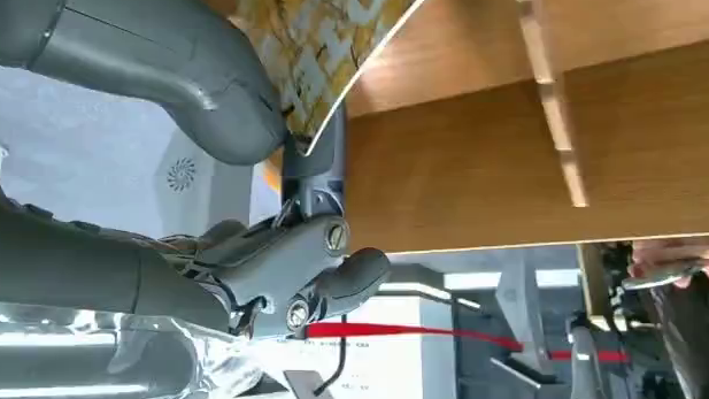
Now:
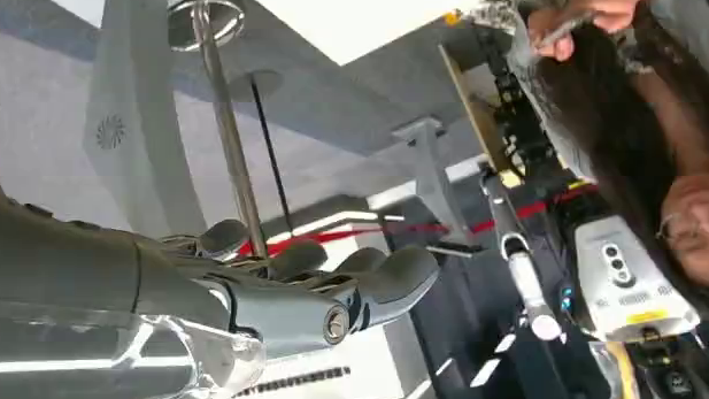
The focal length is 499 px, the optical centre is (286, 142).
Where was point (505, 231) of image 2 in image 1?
[582, 395]
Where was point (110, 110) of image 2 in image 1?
[186, 155]
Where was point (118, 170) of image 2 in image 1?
[177, 212]
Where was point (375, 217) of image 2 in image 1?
[447, 298]
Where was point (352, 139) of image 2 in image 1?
hidden
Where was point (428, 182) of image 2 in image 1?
[513, 285]
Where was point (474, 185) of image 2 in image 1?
[568, 299]
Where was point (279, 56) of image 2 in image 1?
hidden
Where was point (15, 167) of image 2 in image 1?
[110, 157]
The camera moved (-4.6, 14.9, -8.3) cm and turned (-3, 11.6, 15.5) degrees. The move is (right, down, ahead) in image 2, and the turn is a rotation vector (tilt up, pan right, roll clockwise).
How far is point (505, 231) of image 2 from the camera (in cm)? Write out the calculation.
In image 1: (582, 395)
Lens distortion: small
Corrected for the turn = (582, 395) rotated by (3, -11.6, -15.5) degrees = (500, 276)
Parallax in y = 276 − 231 = 45 px
Pixels from centre = 276 − 142 = 134 px
Depth = (focal length × move down − pixels from centre × move ahead) ÷ parallax = (499 × 14.9 − 134 × (-8.3)) ÷ 45 = (7435.1 − (-1112.2)) ÷ 45 = 8547.3 ÷ 45 = 189.9 cm
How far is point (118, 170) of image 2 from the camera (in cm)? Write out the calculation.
In image 1: (177, 212)
Lens distortion: small
Corrected for the turn = (177, 212) rotated by (3, -11.6, -15.5) degrees = (88, 231)
Parallax in y = 231 − 170 = 61 px
Pixels from centre = 231 − 142 = 89 px
Depth = (focal length × move down − pixels from centre × move ahead) ÷ parallax = (499 × 14.9 − 89 × (-8.3)) ÷ 61 = (7435.1 − (-738.7)) ÷ 61 = 8173.8 ÷ 61 = 134.0 cm
